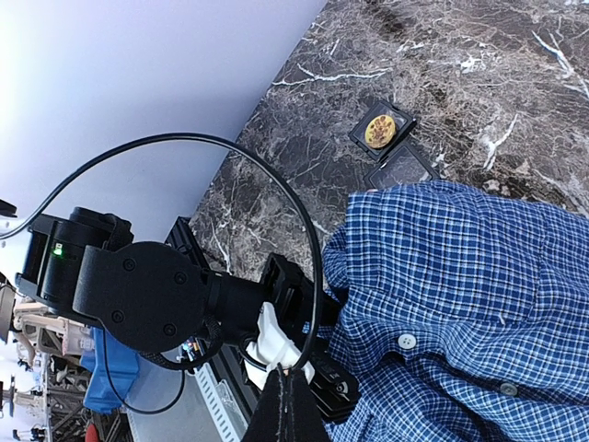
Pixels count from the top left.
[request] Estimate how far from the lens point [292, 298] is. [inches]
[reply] 9.0 inches or so.
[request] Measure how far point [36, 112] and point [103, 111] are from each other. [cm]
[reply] 14.0 centimetres
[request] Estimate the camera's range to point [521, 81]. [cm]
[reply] Looks like 24.7 centimetres.
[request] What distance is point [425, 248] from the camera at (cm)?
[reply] About 15.5 centimetres from the camera.
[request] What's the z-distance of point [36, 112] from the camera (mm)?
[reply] Roughly 439 millimetres.
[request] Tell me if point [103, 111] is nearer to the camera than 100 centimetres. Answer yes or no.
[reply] yes
